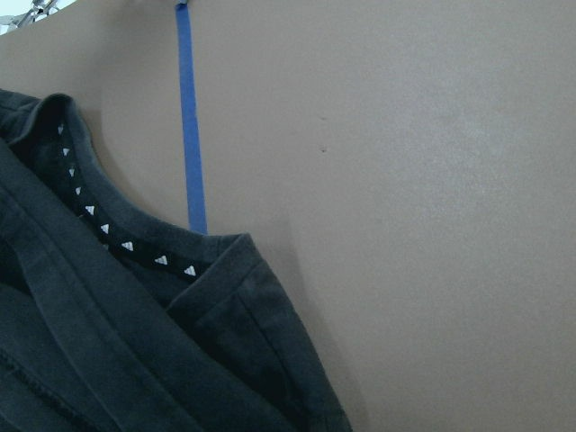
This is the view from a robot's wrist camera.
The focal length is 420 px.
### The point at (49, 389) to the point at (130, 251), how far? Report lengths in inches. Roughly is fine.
3 in

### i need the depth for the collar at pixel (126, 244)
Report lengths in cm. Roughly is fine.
22 cm

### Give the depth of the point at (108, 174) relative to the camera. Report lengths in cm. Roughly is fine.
26 cm

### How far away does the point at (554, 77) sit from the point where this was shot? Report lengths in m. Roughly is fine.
0.21 m

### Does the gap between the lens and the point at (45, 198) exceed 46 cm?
no

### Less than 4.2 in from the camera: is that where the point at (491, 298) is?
no

